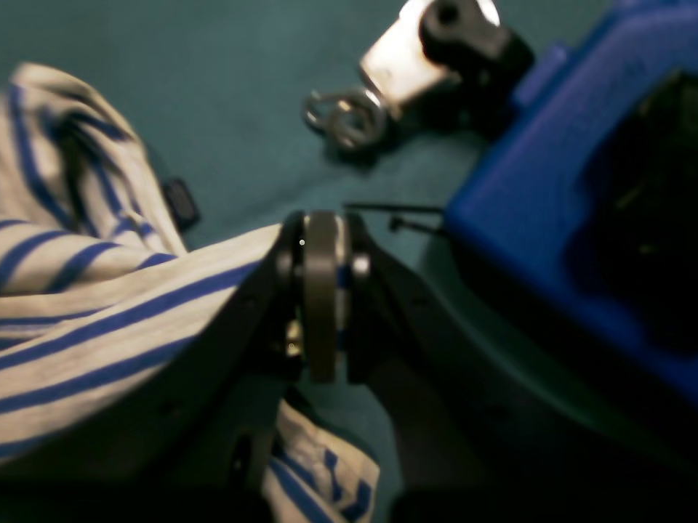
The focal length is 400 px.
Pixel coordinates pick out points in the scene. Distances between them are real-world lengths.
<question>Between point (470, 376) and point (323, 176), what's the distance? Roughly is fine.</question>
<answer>approximately 12 centimetres</answer>
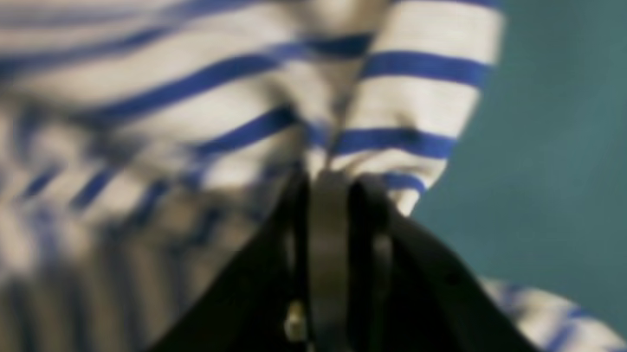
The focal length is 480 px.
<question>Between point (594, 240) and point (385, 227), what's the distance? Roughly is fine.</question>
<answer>approximately 10 centimetres</answer>
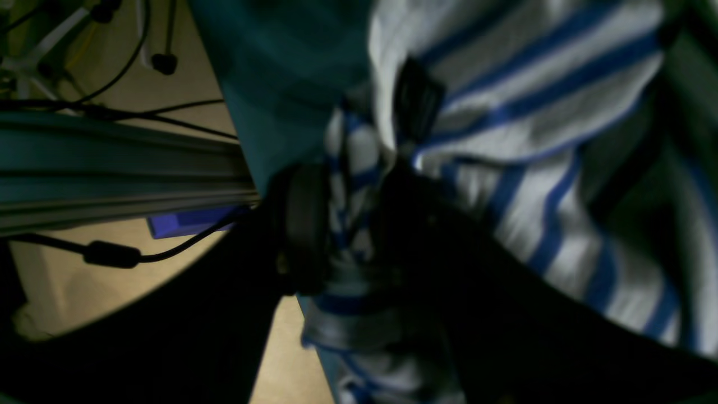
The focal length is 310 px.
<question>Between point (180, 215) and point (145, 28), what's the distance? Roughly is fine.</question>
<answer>approximately 127 centimetres</answer>
